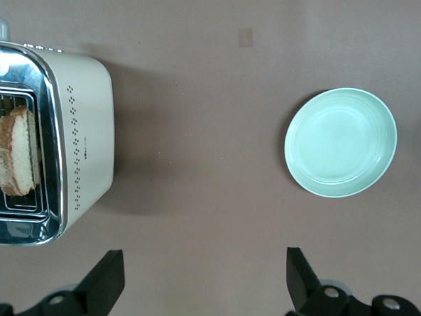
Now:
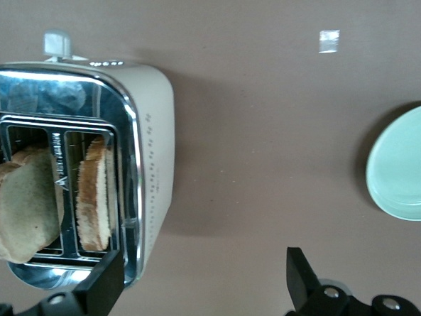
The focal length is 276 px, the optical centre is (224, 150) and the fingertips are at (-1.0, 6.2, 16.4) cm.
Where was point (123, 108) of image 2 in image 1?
[42, 76]
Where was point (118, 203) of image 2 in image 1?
[40, 159]
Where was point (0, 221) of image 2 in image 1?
out of view
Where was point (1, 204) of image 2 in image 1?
out of view
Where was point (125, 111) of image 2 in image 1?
[43, 79]
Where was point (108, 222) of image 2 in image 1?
[31, 175]
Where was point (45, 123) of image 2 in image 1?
out of view
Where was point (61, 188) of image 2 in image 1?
out of view
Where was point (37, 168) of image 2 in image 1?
out of view
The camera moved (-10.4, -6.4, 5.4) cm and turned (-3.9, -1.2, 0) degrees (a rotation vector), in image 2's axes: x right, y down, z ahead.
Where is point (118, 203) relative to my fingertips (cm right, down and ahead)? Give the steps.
Same point in image 1: (40, 159)
Lens distortion: small
Without the rotation = (40, 159) rotated by (3.9, 1.2, 0) degrees = (48, 140)
Shift in x = 48 - 118 = -70 px
Pixels from centre = 48 - 224 = -176 px
Depth = (focal length * move right - pixels from centre * move ahead) / shift = (276 * (-10.4) - (-176) * 5.4) / (-70) = (-2870.4 - (-950.4)) / (-70) = -1920 / (-70) = 27.4 cm
Right of the camera = (x - centre x) * depth / focal length = (118 - 224) * 27.4 / 276 = -10.5 cm
Down from the camera = (y - centre y) * depth / focal length = (203 - 150) * 27.4 / 276 = 5.3 cm
Offset = (right, down, depth) - fingertips = (-10.5, 5.3, 27.4) - (-1.0, 6.2, 16.4) = (-9.5, -0.9, 11.0) cm
Would closing now pinch that exact spot? no
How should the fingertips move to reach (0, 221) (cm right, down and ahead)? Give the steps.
Same point in image 1: out of view, so can't triangulate
Estimated depth: about 22.8 cm
Right of the camera: about -18.7 cm
Down from the camera: about 5.9 cm
Offset = (right, down, depth) - fingertips = (-18.7, 5.9, 22.8) - (-1.0, 6.2, 16.4) = (-17.7, -0.3, 6.4) cm
Would closing now pinch that exact spot? no
